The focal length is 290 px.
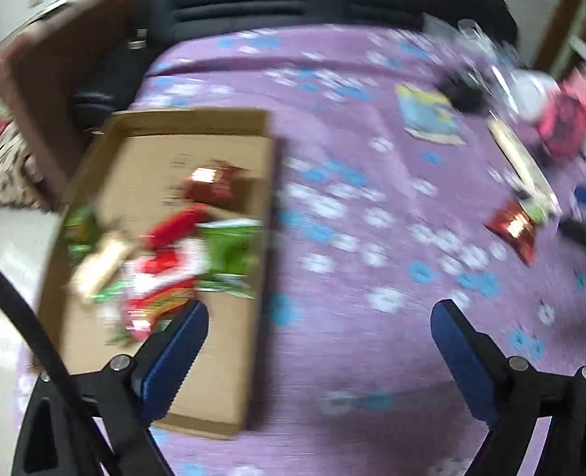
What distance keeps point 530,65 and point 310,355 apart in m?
1.790

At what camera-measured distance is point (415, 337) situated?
211 mm

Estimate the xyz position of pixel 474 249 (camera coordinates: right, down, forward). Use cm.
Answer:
(17.8, 1.3, 24.5)

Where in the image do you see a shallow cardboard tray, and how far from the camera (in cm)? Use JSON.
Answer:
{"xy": [228, 384], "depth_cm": 19.5}

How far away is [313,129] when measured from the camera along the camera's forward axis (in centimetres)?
32.5

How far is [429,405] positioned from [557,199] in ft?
1.067

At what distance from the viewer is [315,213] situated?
0.871 ft

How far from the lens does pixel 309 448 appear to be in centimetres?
17.3

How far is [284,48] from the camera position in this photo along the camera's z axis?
0.384m

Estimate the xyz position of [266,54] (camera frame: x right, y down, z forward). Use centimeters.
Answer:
(-4.8, -28.3, 38.1)

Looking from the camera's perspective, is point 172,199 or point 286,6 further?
point 286,6

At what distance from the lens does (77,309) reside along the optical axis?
0.215 metres

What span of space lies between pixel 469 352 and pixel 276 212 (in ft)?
0.712

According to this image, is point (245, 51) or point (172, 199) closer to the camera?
point (172, 199)

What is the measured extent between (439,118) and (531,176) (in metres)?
0.150

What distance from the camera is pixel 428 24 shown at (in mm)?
765

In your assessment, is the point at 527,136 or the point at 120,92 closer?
the point at 527,136

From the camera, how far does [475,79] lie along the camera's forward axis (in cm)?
31.4
